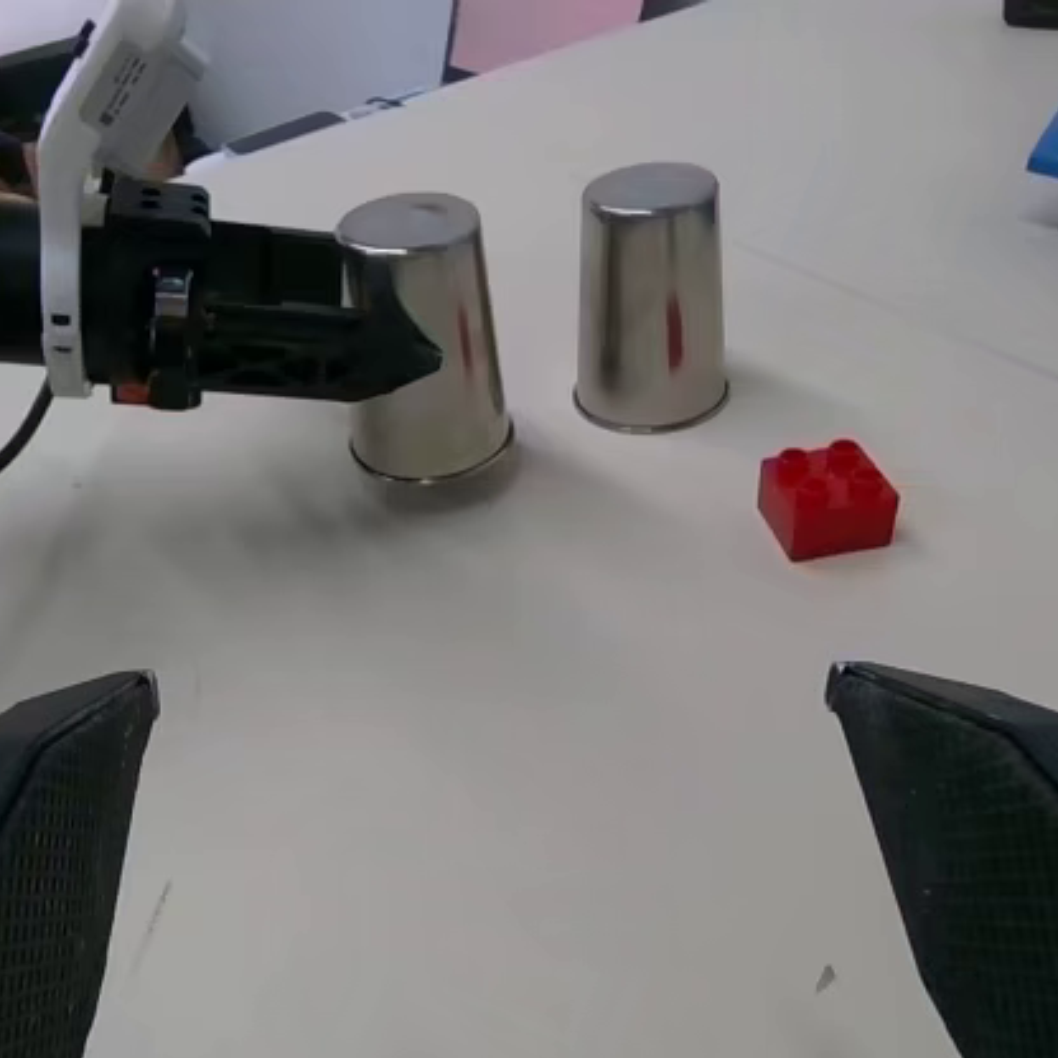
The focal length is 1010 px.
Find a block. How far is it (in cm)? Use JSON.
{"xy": [827, 502], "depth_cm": 28.8}
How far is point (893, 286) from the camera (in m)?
0.409
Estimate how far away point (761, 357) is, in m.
0.385
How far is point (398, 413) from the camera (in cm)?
33.7
